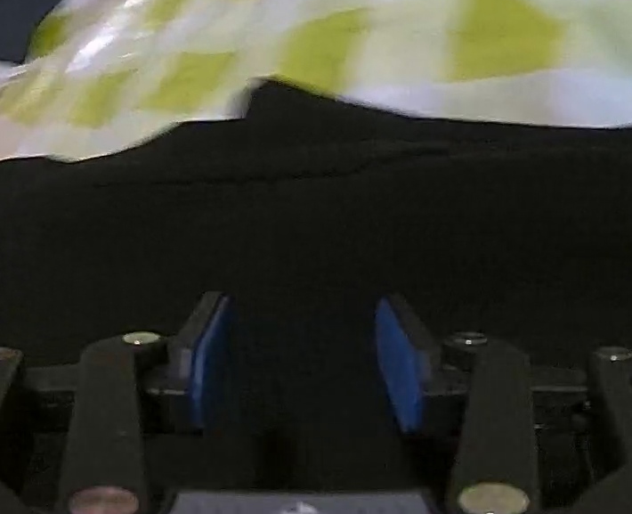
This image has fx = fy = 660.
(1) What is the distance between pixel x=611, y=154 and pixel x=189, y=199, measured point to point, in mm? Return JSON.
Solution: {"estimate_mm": 166}
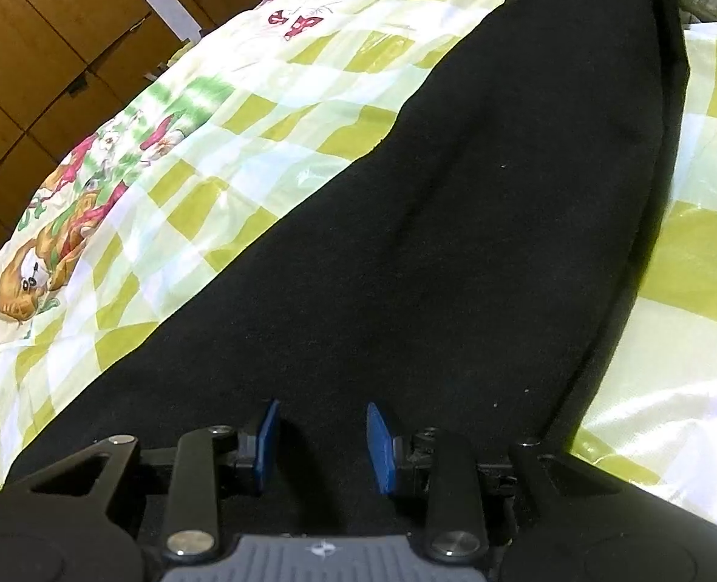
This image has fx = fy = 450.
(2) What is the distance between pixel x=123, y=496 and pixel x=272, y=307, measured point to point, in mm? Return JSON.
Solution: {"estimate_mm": 105}
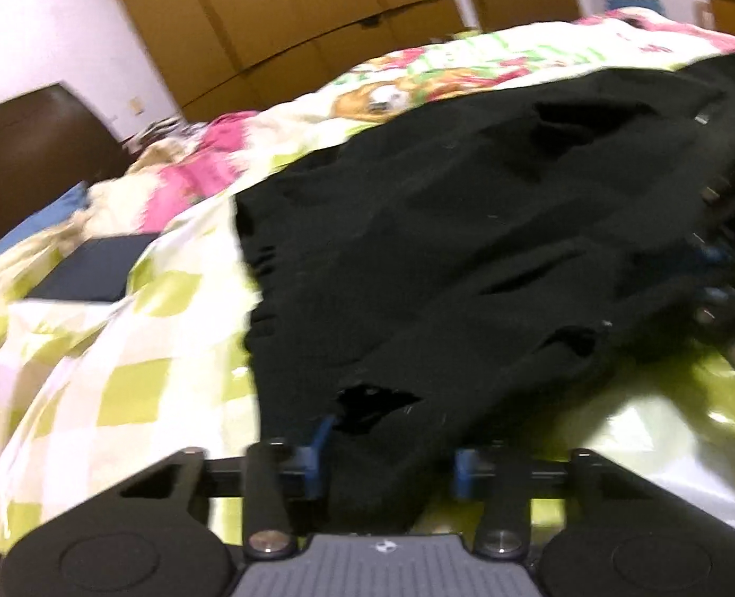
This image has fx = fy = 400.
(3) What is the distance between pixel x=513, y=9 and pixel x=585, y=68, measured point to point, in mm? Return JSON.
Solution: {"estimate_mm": 2728}
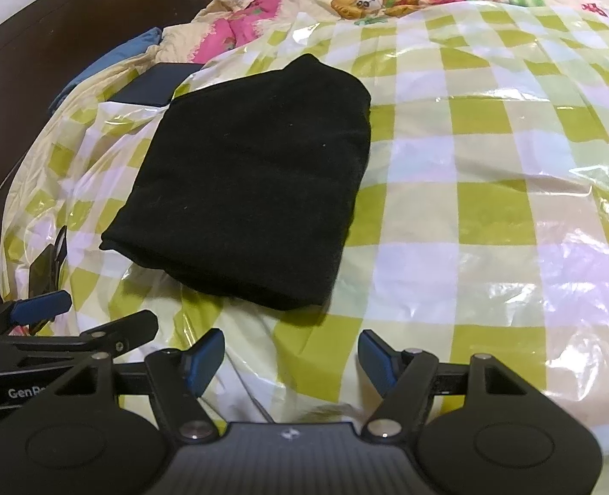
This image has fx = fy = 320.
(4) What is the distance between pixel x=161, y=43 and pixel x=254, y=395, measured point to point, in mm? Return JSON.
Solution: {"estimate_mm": 1006}
